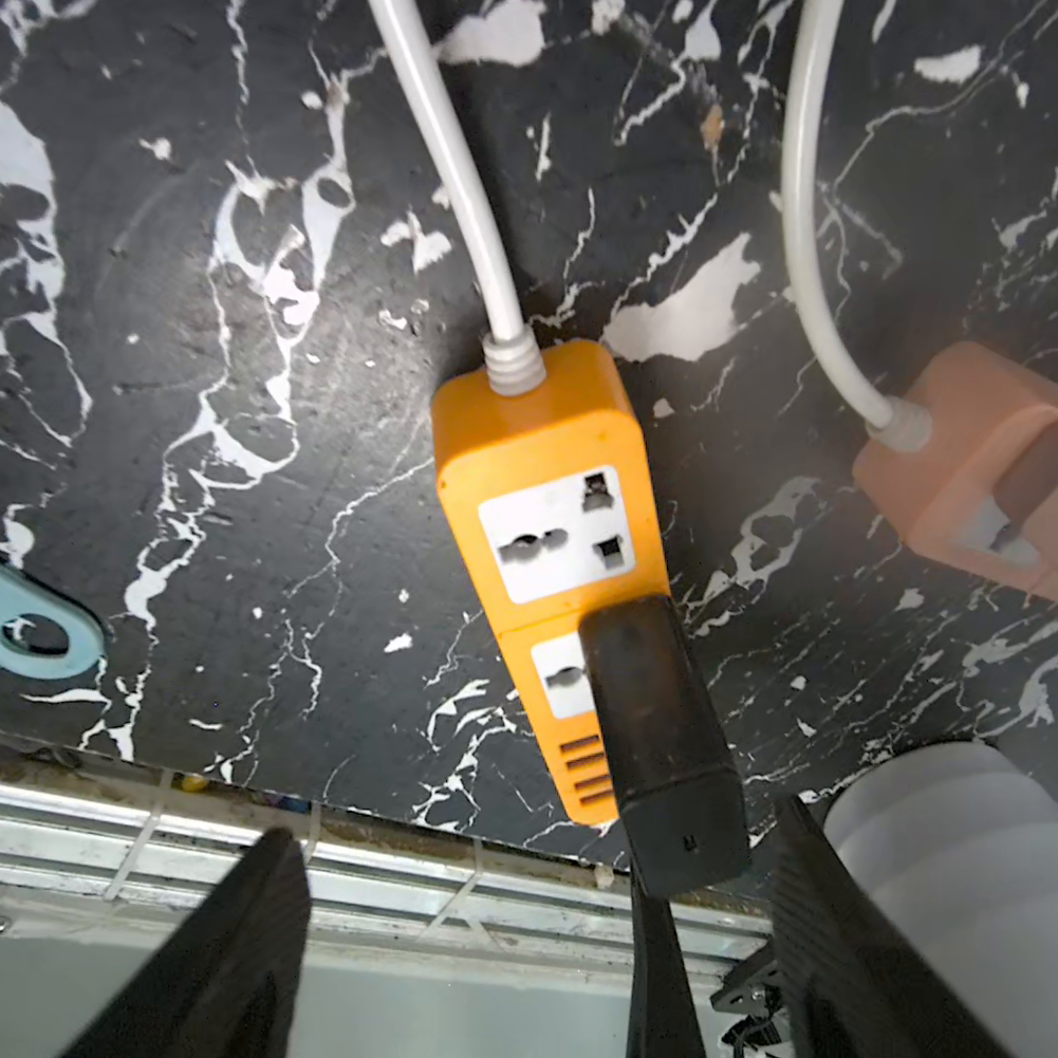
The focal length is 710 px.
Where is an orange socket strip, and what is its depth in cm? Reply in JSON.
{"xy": [544, 485], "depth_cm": 16.1}
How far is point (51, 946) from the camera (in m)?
0.291
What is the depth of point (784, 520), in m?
0.226
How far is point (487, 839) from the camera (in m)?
0.307
